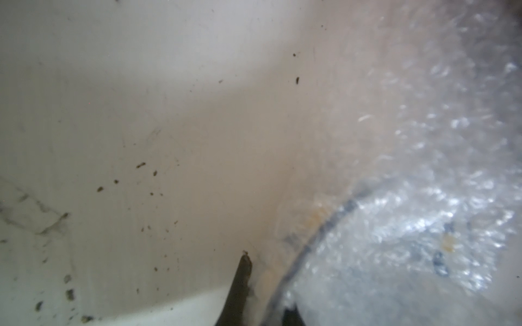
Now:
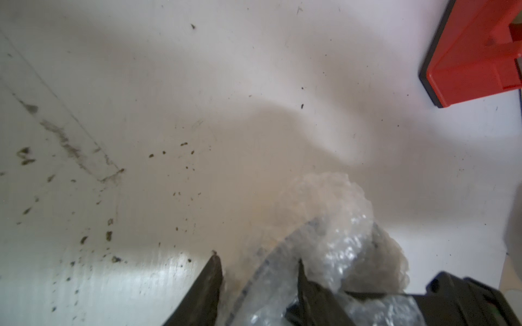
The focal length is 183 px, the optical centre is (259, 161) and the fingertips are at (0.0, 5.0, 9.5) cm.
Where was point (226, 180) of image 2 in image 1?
[208, 198]
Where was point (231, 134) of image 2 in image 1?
[203, 138]
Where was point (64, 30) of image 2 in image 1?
out of view
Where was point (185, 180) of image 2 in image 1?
[153, 210]
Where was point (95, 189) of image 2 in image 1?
[36, 245]
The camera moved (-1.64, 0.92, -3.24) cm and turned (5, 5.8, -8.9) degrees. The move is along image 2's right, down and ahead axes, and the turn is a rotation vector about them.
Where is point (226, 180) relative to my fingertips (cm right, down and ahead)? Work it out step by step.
Match in image 1: (208, 198)
Lens distortion: small
Corrected for the turn = (208, 198) rotated by (-5, -5.8, 8.9) degrees = (179, 206)
Disparity in x = 179 - 226 = -47 px
Pixels from centre = 179 - 259 = -80 px
Depth = (focal length * move right - pixels from centre * move ahead) / disparity = (183 * (-1.64) - (-80) * (-3.24)) / (-47) = (-300.12 - 259.2) / (-47) = -559.32 / (-47) = 11.9 cm
Right of the camera = (x - centre x) * depth / focal length = (226 - 259) * 11.9 / 183 = -2.1 cm
Down from the camera = (y - centre y) * depth / focal length = (180 - 161) * 11.9 / 183 = 1.2 cm
From the fingertips = (right, down, depth) - fingertips = (-2.1, 1.2, 11.9) - (0.0, 5.0, 9.5) = (-2.1, -3.8, 2.4) cm
Is that point where the fingertips would close? no
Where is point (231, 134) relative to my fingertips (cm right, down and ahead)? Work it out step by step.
Match in image 1: (203, 138)
Lens distortion: small
Corrected for the turn = (203, 138) rotated by (-5, -5.8, 8.9) degrees = (186, 143)
Disparity in x = 186 - 231 = -45 px
Pixels from centre = 186 - 259 = -73 px
Depth = (focal length * move right - pixels from centre * move ahead) / disparity = (183 * (-1.64) - (-73) * (-3.24)) / (-45) = (-300.12 - 236.52) / (-45) = -536.64 / (-45) = 11.9 cm
Right of the camera = (x - centre x) * depth / focal length = (231 - 259) * 11.9 / 183 = -1.8 cm
Down from the camera = (y - centre y) * depth / focal length = (134 - 161) * 11.9 / 183 = -1.8 cm
From the fingertips = (right, down, depth) - fingertips = (-1.8, -1.8, 11.9) - (0.0, 5.0, 9.5) = (-1.8, -6.8, 2.4) cm
Is that point where the fingertips would close? no
